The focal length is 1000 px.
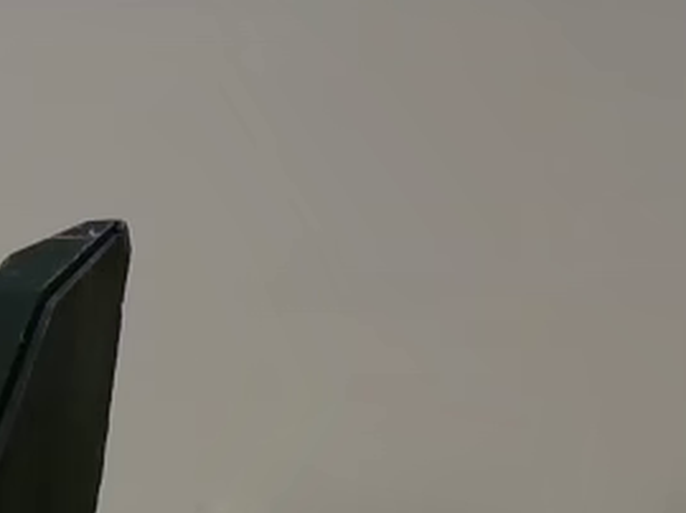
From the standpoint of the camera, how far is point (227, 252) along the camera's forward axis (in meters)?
0.266

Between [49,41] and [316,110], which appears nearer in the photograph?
[316,110]

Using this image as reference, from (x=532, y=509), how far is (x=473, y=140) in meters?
0.133

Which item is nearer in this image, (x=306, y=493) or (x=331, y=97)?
(x=306, y=493)

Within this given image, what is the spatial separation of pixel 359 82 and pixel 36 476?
0.259 m

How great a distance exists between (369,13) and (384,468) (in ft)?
0.704

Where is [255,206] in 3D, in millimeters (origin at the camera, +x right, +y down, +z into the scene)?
(-25, -14, 281)

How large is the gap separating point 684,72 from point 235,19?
0.164 metres

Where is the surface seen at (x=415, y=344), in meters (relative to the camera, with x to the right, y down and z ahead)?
(0.017, 0.020, 0.235)

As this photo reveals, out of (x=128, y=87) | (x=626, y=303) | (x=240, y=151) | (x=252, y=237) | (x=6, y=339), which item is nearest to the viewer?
(x=6, y=339)

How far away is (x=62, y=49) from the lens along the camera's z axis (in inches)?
14.36

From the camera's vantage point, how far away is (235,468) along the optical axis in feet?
0.689

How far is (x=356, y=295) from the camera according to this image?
250mm

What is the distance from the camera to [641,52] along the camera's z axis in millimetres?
340

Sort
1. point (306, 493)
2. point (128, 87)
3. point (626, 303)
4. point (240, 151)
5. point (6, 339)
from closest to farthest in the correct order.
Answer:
point (6, 339) → point (306, 493) → point (626, 303) → point (240, 151) → point (128, 87)

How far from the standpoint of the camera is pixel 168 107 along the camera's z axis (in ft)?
1.071

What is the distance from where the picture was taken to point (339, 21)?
0.370 meters

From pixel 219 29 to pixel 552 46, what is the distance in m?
0.122

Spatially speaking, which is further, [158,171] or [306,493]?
[158,171]

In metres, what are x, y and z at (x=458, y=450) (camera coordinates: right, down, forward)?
(0.024, 0.040, 0.210)

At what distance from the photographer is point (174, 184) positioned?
0.292m

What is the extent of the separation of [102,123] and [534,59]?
146 millimetres

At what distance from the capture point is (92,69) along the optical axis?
1.150 feet
